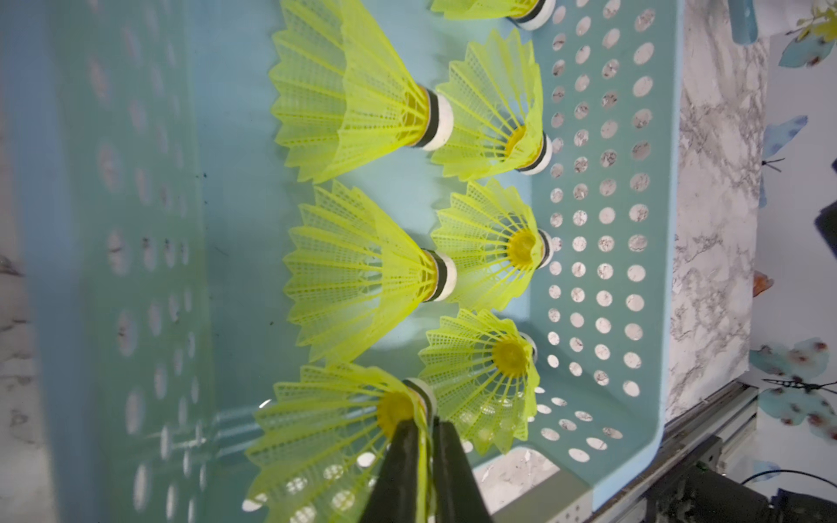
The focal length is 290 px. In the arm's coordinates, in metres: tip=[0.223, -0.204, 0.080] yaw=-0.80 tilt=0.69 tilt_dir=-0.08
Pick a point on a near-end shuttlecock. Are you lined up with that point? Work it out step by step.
Near-end shuttlecock: at (495, 244)
Going straight down, the gripper lands at: (357, 369)
Gap right in the image ≈ 0.074 m
Gap up in the image ≈ 0.059 m
Image right, in the arm's axes = (cos(yaw), sin(yaw)) = (cos(-0.80), sin(-0.80)) = (0.697, -0.717)
Image up, in the arm's axes = (-sin(yaw), cos(yaw)) = (0.717, 0.697)
Move = gap right × image right + gap up × image up = 0.074 × (0.697, -0.717) + 0.059 × (0.717, 0.697) = (0.094, -0.012) m
New position = tip + move = (0.223, -0.204) + (0.094, -0.012) = (0.317, -0.216) m
Distance to move = √(0.094² + (-0.012)²) = 0.095 m
Lined up (within 0.02 m)? 0.095 ≥ 0.02, so no
